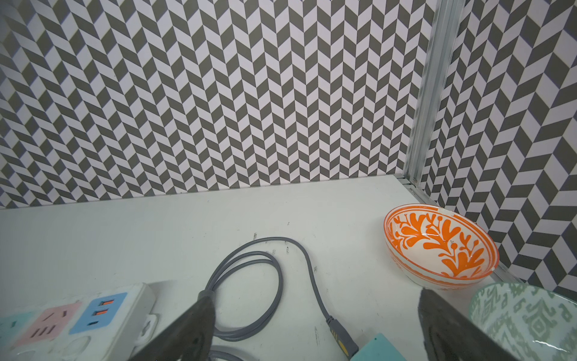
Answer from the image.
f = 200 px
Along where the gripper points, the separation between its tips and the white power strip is 66 mm.
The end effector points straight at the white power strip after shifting 222 mm left and 129 mm down.
